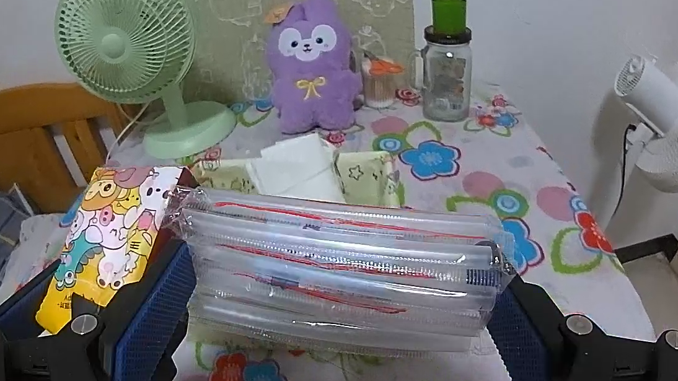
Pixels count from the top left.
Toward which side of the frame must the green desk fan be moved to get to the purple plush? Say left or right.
right
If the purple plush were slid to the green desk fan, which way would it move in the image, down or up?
up
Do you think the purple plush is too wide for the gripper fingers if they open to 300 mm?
no
